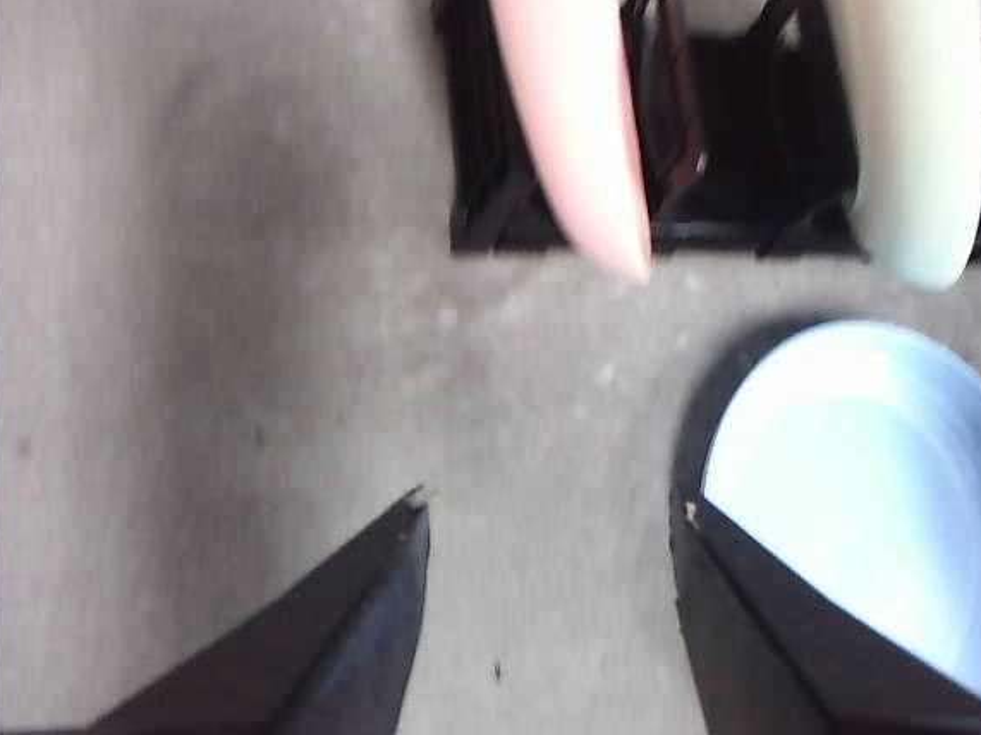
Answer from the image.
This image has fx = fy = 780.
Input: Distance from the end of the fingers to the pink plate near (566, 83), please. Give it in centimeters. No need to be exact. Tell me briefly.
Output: About 14 centimetres from the pink plate near (566, 83).
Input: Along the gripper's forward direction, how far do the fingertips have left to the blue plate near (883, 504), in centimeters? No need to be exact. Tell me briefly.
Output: Approximately 22 centimetres.
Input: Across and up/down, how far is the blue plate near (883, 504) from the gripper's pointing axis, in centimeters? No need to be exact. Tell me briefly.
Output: It's 16 centimetres to the right and 14 centimetres down.
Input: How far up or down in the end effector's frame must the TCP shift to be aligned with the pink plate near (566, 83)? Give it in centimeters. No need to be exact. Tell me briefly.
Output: The gripper should go 6 centimetres up.
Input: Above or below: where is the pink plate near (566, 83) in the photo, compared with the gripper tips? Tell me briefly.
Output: In the photo, the pink plate near (566, 83) is above the gripper tips.
